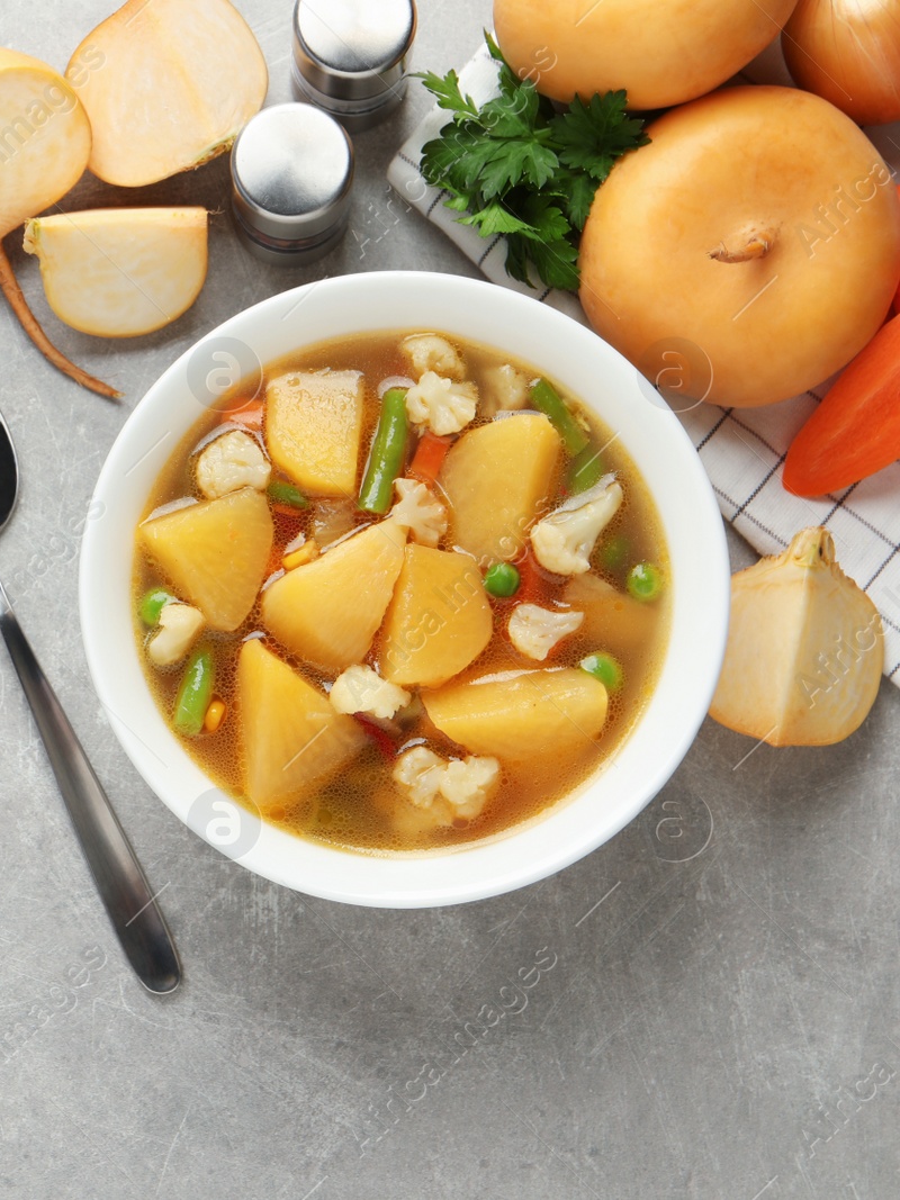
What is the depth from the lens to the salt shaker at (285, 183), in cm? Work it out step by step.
Edge pixels: (292, 102), (292, 265)
True span across the line of sight: about 4.2 cm
Span in the image = 265 - 102 = 163 px
Focal length: about 3480 px
Distance from the camera = focal length * true span / span in the image = 3480 * 4.2 / 163 = 89.7 cm
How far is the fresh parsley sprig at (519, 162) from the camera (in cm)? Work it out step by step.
Edge pixels: (420, 76), (612, 167)
True span across the line of sight: about 5.4 cm
Span in the image = sqrt((612 - 420)^2 + (167 - 76)^2) = 212 px
Distance from the camera = focal length * true span / span in the image = 3480 * 5.4 / 212 = 88.6 cm
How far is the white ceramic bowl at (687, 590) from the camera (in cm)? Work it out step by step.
Edge pixels: (80, 590), (730, 590)
True span across the line of sight: about 15.9 cm
Span in the image = 730 - 80 = 650 px
Distance from the camera = focal length * true span / span in the image = 3480 * 15.9 / 650 = 85.1 cm
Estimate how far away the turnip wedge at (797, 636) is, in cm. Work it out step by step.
Edge pixels: (811, 526), (809, 745)
True span across the line of sight: about 5.6 cm
Span in the image = sqrt((811 - 809)^2 + (745 - 526)^2) = 219 px
Distance from the camera = focal length * true span / span in the image = 3480 * 5.6 / 219 = 89.0 cm
